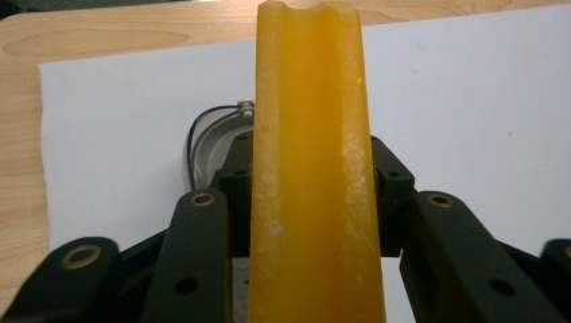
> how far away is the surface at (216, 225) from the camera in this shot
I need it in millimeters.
67
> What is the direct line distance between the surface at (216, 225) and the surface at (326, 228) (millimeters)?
27
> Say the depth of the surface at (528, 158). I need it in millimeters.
251
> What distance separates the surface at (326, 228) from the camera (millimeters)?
72
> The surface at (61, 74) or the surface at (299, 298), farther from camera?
surface at (61, 74)
